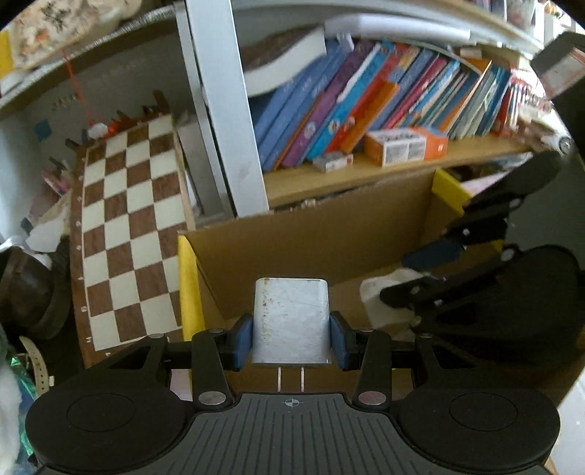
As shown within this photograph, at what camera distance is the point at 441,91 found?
38.9cm

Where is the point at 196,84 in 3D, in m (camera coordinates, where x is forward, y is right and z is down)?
(0.249, -0.109, -0.188)

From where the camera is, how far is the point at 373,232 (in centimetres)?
25.4

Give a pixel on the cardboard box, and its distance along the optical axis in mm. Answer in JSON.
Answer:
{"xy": [310, 252], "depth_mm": 245}

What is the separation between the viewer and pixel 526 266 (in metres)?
0.082

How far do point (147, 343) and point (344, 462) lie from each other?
7.6 centimetres

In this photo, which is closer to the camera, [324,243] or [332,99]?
[324,243]

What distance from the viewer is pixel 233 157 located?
0.911 ft

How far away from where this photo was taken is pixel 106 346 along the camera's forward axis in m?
0.202

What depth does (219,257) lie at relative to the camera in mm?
216

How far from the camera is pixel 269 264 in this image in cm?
23.8

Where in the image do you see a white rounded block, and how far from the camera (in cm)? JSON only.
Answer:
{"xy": [291, 321], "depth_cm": 14.0}

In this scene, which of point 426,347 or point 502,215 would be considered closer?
point 426,347

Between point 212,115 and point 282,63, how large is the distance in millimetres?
108

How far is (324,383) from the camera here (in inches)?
8.78

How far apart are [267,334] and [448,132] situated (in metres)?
0.542

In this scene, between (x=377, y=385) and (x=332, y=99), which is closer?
(x=377, y=385)

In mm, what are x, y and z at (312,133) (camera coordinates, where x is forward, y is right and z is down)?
(379, 27, -176)

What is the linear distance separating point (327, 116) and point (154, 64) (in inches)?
13.98
